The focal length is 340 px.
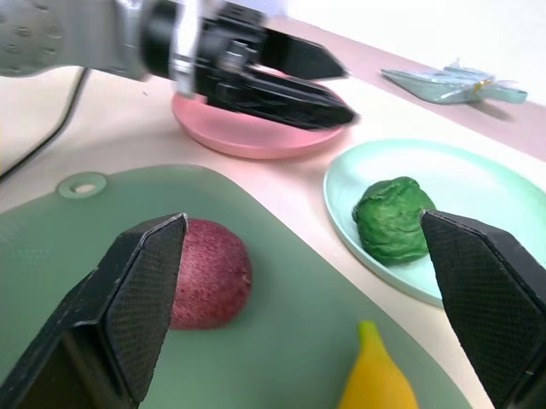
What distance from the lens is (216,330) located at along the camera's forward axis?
186mm

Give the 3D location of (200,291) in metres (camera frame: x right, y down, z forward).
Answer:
(-0.031, 0.041, 0.156)

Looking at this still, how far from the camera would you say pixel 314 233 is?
0.253 meters

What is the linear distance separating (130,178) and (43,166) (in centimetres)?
8.0

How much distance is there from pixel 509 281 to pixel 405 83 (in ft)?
1.668

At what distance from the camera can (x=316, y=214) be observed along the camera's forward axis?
0.884ft

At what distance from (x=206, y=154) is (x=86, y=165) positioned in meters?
0.106

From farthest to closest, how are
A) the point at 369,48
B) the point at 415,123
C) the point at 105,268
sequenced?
the point at 369,48 > the point at 415,123 > the point at 105,268

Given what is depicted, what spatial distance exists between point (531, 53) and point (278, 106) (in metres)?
0.509

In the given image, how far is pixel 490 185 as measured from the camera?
11.78 inches

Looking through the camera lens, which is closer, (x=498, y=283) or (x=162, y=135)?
(x=498, y=283)

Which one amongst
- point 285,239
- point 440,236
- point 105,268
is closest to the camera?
point 105,268

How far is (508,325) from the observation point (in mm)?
63

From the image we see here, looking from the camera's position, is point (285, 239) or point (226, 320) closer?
point (226, 320)

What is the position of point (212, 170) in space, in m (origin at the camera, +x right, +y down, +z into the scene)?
(-0.050, -0.030, 0.302)

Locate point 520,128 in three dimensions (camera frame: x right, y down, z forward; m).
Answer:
(0.325, -0.098, 0.430)

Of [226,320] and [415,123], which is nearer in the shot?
[226,320]

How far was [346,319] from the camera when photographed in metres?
0.197

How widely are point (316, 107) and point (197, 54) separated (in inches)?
2.97

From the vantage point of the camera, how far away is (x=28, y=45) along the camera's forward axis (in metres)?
0.180

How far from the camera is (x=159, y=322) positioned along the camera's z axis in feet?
0.259

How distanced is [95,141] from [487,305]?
0.342 m

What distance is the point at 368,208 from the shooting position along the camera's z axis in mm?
227
